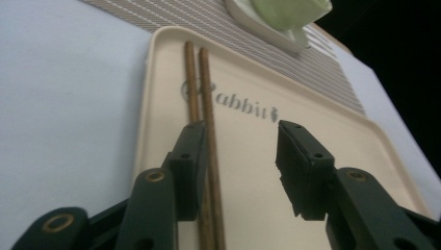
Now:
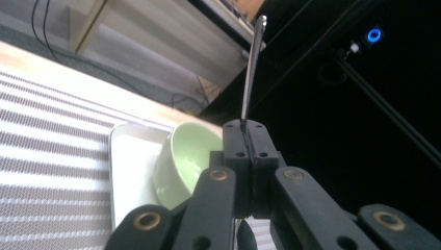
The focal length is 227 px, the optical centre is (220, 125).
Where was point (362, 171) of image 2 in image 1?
out of view
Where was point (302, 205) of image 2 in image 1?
on the gripper
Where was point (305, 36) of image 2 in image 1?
out of view
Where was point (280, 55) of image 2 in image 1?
out of view
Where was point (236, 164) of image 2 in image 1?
on the gripper
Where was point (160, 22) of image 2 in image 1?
out of view
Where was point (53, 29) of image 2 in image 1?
out of view
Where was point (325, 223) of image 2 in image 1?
on the gripper
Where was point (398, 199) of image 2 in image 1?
out of view
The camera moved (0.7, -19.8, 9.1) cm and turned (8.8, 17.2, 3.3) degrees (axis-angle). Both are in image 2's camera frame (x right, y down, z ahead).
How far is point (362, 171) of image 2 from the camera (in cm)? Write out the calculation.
Match in image 1: out of view, so can't triangulate
Estimated depth ≈ 119.2 cm
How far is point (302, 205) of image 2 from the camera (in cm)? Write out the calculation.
Match in image 1: it moves with the camera, so can't triangulate
Estimated depth ≈ 5.8 cm
